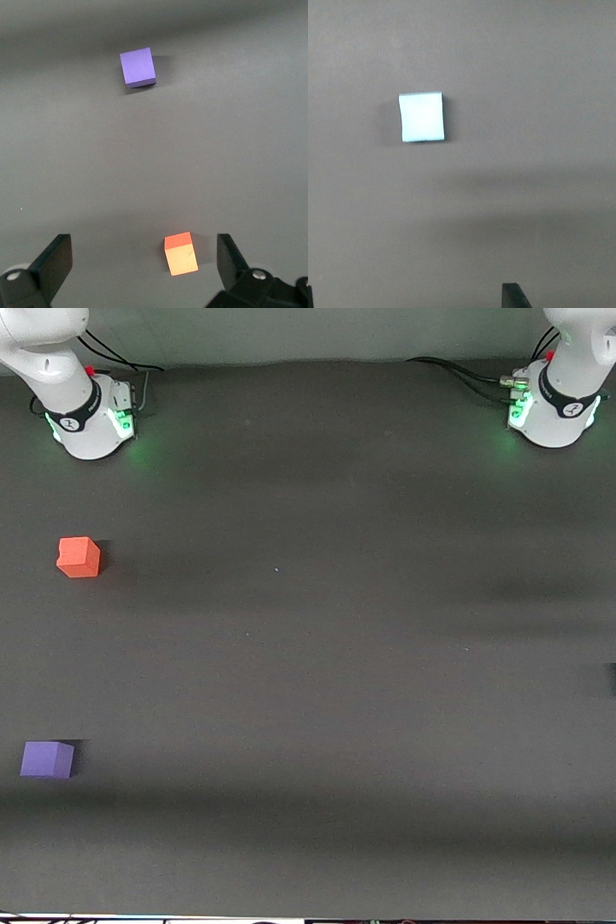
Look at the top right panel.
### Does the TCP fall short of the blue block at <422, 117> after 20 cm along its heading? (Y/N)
Y

